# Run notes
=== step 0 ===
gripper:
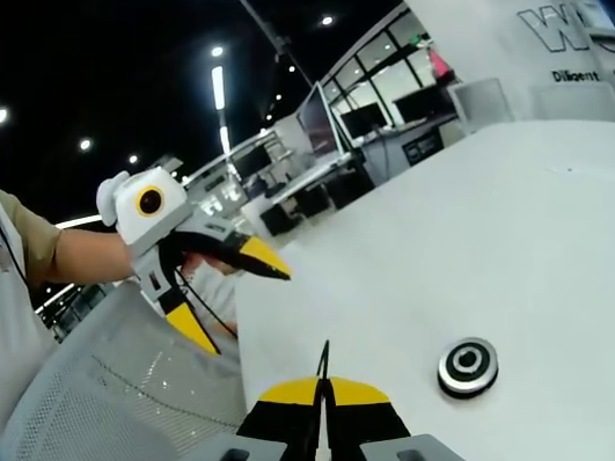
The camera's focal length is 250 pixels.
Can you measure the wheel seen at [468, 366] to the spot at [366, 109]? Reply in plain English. Between the wheel seen at [468, 366] and the spot at [366, 109], the distance is 2757mm.
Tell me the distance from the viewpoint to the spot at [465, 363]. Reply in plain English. The distance between the camera and the spot at [465, 363] comes out to 113mm.
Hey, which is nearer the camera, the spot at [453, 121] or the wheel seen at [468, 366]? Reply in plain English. Looking at the spot at [453, 121] and the wheel seen at [468, 366], the camera sits closer to the wheel seen at [468, 366].
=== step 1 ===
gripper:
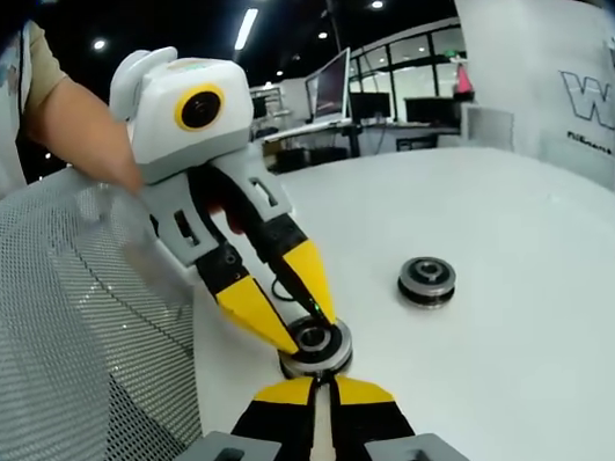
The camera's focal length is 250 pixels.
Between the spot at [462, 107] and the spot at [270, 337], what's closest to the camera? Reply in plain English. In this photo, of the spot at [462, 107] and the spot at [270, 337], the one closer to the camera is the spot at [270, 337].
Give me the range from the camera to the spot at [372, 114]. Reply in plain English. The spot at [372, 114] sits 2393mm from the camera.
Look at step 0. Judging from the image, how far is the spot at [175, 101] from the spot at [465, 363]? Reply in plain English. A string stretched from the spot at [175, 101] to the spot at [465, 363] would measure 3619mm.
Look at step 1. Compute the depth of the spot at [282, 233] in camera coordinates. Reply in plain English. The camera sees the spot at [282, 233] at a depth of 136mm.
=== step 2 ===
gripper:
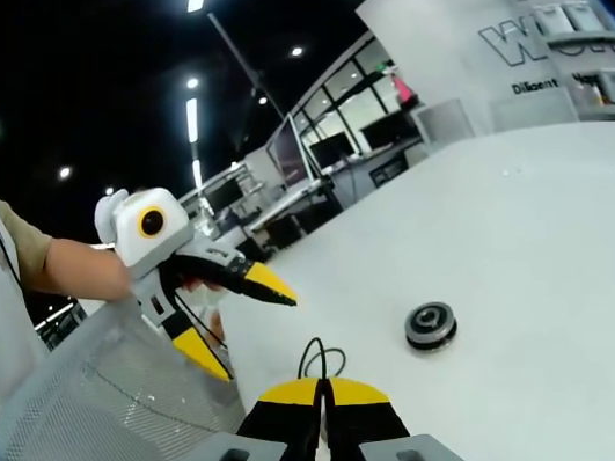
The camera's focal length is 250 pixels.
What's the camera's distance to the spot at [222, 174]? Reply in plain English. The spot at [222, 174] sits 4789mm from the camera.
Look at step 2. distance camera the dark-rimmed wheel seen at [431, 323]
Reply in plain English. The dark-rimmed wheel seen at [431, 323] appears at a camera distance of 156mm.
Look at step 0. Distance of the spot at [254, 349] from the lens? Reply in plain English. The spot at [254, 349] has a depth from the camera of 280mm.
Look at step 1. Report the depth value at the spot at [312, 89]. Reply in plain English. The spot at [312, 89] sits 4451mm from the camera.
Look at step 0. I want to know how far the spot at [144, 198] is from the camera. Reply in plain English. The camera depth at the spot at [144, 198] is 180mm.
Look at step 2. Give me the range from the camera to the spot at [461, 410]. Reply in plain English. Relative to the camera, the spot at [461, 410] sits at a depth of 95mm.
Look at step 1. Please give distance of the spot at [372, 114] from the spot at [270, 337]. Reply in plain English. The Euclidean distance from the spot at [372, 114] to the spot at [270, 337] measures 2737mm.
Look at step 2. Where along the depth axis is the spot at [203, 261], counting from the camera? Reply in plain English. The camera depth at the spot at [203, 261] is 208mm.
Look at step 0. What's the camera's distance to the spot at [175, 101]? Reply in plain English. The distance between the camera and the spot at [175, 101] comes out to 2604mm.
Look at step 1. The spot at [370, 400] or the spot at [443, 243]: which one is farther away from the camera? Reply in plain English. Between the spot at [370, 400] and the spot at [443, 243], the one lying at greater depth is the spot at [443, 243].
